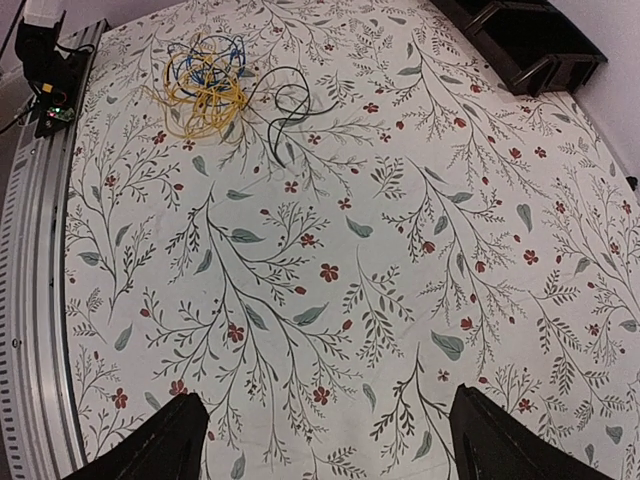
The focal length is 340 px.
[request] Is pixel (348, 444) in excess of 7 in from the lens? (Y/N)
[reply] Y
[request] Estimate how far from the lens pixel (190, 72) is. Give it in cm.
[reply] 40.3 cm
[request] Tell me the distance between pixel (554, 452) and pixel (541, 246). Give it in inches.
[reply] 12.0 in
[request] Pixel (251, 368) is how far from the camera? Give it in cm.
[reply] 26.4 cm
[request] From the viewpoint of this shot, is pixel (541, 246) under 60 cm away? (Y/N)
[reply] Y
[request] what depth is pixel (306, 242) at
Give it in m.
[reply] 0.306 m
